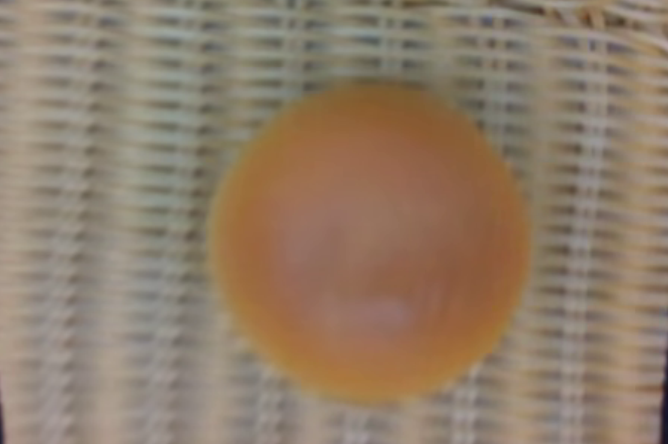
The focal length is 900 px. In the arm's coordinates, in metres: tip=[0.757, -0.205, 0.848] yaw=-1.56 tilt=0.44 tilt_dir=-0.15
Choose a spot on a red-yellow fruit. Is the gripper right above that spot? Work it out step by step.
Red-yellow fruit: at (369, 239)
Spot straight below the gripper: (299, 309)
Offset right in the image ~ 0.013 m
Offset up in the image ~ 0.014 m
Image right, in the arm's axes = (cos(yaw), sin(yaw)) = (cos(-1.56), sin(-1.56)) = (0.011, -1.000)
Image up, in the arm's axes = (-sin(yaw), cos(yaw)) = (1.000, 0.011)
Move = offset right * image right + offset up * image up = 0.013 * (0.011, -1.000) + 0.014 * (1.000, 0.011) = (0.014, -0.013) m
New position = tip + move = (0.757, -0.205) + (0.014, -0.013) = (0.771, -0.218) m
Distance to move = sqrt(0.014**2 + (-0.013)**2) = 0.019 m
Lined up (within 0.02 m)? 0.019 < 0.02, so yes
